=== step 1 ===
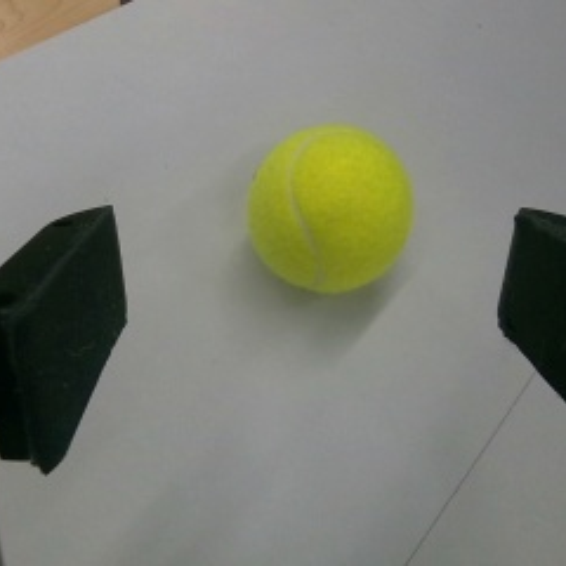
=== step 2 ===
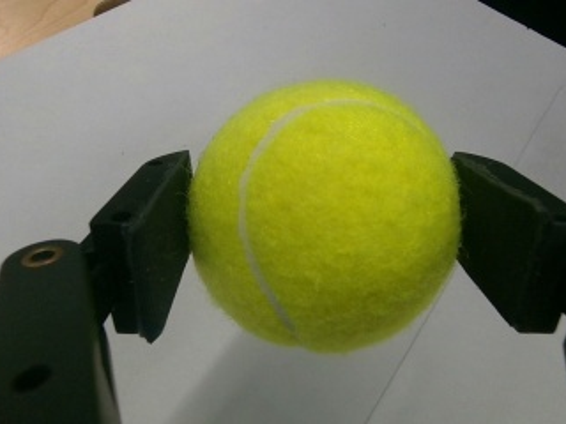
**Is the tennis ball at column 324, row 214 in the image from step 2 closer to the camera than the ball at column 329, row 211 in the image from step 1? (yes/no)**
Yes

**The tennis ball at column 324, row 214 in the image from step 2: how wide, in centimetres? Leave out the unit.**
6.7

